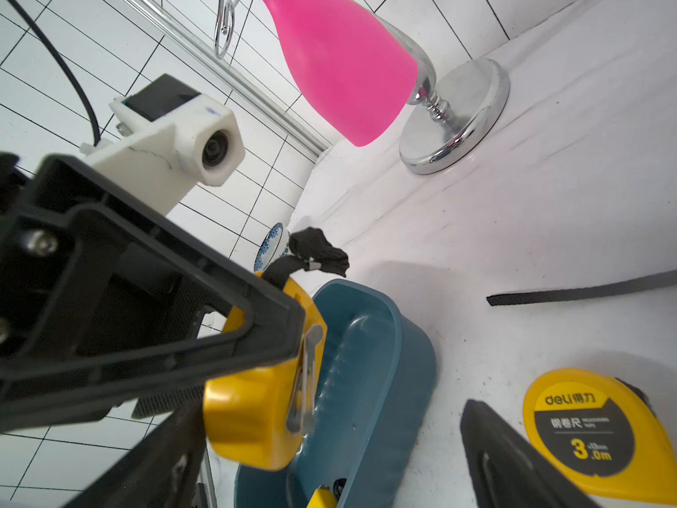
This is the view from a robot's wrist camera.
closest between the point at [670, 58] and the point at [404, 17]: The point at [670, 58]
the point at [228, 54] camera distance: 66.6 cm
depth of the point at [425, 294]: 29.7 cm
the point at [569, 491] z distance from camera: 6.2 cm
nearest pick (the point at [566, 111], the point at [160, 477]): The point at [160, 477]
measured distance the point at [566, 111] to the point at [425, 294]: 20.0 cm
